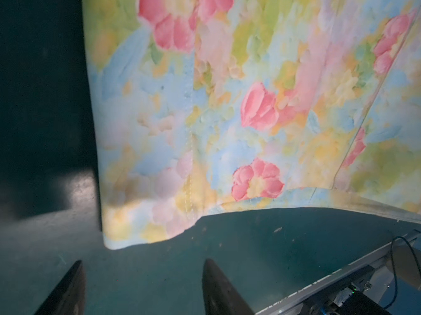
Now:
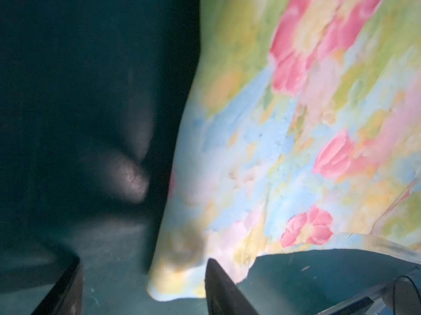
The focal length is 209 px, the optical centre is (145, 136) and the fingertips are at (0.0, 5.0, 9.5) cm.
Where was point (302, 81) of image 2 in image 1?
[192, 40]
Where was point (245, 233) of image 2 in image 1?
[181, 181]
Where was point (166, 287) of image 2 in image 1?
[114, 232]
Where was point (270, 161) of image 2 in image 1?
[185, 112]
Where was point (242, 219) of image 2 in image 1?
[173, 166]
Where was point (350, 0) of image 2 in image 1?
out of view
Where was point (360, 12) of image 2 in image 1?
out of view
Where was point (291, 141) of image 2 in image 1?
[204, 95]
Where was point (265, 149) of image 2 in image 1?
[174, 100]
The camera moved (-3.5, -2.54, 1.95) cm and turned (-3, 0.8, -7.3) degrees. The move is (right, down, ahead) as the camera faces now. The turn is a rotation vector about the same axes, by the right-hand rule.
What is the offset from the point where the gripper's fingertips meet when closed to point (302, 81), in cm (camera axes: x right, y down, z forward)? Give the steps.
Same point in image 1: (192, 40)
Lens distortion: small
Corrected for the turn = (192, 40) rotated by (3, -0.8, 7.3) degrees = (203, 34)
Shift in x = 203 - 302 = -99 px
Pixels from centre = 203 - 145 = 58 px
Depth = (focal length * move right - pixels from centre * move ahead) / shift = (209 * (-3.5) - 58 * 1.95) / (-99) = (-731.5 - 113.1) / (-99) = -844.6 / (-99) = 8.5 cm
Right of the camera ~ 6.5 cm
Down from the camera ~ -2.1 cm
From the fingertips = (right, down, depth) - fingertips = (6.5, -2.1, 8.5) - (0.0, 5.0, 9.5) = (6.5, -7.1, -1.0) cm
If I closed now, would that point be between the fingertips? no
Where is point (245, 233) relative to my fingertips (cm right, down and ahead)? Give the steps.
Same point in image 1: (181, 181)
Lens distortion: small
Corrected for the turn = (181, 181) rotated by (3, -0.8, 7.3) degrees = (172, 174)
Shift in x = 172 - 245 = -73 px
Pixels from centre = 172 - 145 = 27 px
Depth = (focal length * move right - pixels from centre * move ahead) / shift = (209 * (-3.5) - 27 * 1.95) / (-73) = (-731.5 - 52.65) / (-73) = -784.15 / (-73) = 10.7 cm
Right of the camera ~ 5.2 cm
Down from the camera ~ 4.7 cm
From the fingertips = (right, down, depth) - fingertips = (5.2, 4.7, 10.7) - (0.0, 5.0, 9.5) = (5.2, -0.3, 1.2) cm
If I closed now, would that point be between the fingertips? no
